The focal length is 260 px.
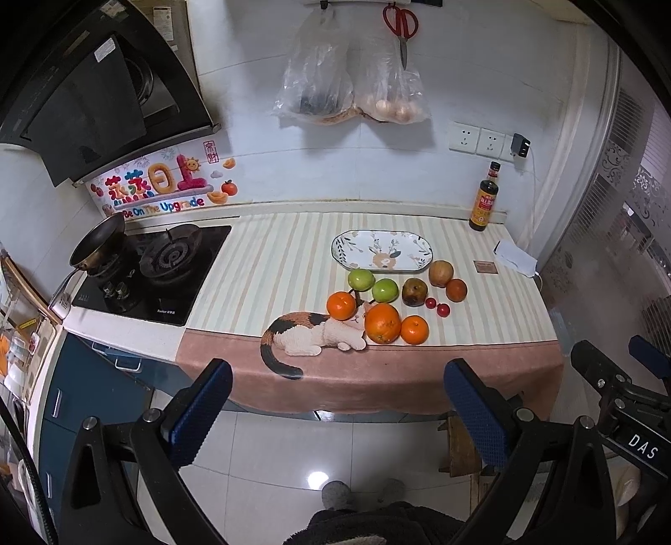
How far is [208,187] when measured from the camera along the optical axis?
786 millimetres

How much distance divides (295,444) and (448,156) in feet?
4.314

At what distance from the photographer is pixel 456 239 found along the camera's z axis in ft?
2.450

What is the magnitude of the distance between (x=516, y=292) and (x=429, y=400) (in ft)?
1.285

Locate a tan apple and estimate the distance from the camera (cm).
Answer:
(440, 273), 59.6 cm

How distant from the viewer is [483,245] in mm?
727

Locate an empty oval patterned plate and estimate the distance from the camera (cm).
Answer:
(381,250), 71.0 cm

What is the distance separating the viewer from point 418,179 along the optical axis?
73.3cm

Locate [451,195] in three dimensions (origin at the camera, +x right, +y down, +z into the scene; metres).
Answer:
(0.382, -0.297, 0.764)

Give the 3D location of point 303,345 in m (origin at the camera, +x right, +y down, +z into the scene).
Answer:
(-0.073, 0.131, 0.543)

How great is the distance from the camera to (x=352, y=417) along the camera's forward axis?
3.483ft

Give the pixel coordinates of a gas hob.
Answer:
(159,268)

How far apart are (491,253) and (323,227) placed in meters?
0.547

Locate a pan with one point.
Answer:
[98, 243]

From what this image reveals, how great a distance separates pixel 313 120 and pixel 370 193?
1.029 feet

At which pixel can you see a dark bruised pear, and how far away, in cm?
(414, 292), 56.1 cm

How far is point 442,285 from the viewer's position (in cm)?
60.9

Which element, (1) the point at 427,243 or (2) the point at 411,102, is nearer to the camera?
(2) the point at 411,102

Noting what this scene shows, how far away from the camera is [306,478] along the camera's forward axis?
927mm

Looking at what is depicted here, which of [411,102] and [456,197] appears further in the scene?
[456,197]

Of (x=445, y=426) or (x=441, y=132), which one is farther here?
(x=445, y=426)

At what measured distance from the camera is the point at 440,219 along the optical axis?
0.815 meters

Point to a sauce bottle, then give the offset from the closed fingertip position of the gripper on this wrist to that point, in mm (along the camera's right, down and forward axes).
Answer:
[484,201], offset (464, -298, 556)
